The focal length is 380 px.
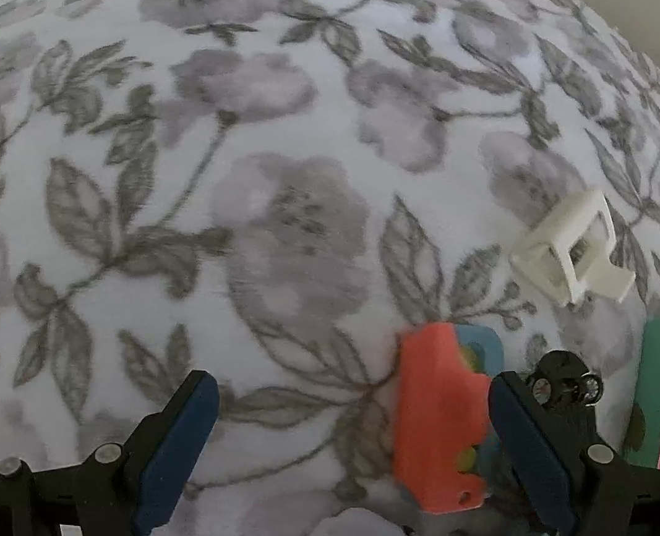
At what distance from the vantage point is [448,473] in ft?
0.368

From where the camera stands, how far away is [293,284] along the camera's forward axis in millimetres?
141

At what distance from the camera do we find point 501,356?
0.432 ft

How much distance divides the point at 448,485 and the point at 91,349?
0.138 meters

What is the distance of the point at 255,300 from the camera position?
137 millimetres

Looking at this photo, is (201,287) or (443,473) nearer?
(443,473)

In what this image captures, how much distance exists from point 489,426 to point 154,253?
0.139 metres

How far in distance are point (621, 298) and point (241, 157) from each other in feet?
0.572

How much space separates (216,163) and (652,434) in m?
0.248

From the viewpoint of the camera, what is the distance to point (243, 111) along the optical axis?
0.154 metres

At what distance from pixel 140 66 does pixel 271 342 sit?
146mm

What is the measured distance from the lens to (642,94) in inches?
8.93

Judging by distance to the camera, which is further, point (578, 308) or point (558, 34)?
point (558, 34)

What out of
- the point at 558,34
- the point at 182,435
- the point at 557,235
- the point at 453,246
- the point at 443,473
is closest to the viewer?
the point at 182,435

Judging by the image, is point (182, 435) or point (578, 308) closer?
point (182, 435)

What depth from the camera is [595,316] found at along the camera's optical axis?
0.531ft

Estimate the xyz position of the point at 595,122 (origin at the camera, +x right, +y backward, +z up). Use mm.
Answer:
(178, -198, 101)

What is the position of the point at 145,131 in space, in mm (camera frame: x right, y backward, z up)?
(-81, -144, 59)

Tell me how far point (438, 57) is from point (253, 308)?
16.5 centimetres

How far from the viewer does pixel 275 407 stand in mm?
129

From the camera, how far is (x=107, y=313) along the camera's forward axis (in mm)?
125

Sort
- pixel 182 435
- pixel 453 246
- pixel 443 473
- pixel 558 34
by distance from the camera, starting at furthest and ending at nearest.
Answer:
pixel 558 34 > pixel 453 246 > pixel 443 473 > pixel 182 435

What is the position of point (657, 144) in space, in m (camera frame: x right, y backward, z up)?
(0.240, -0.192, 0.094)
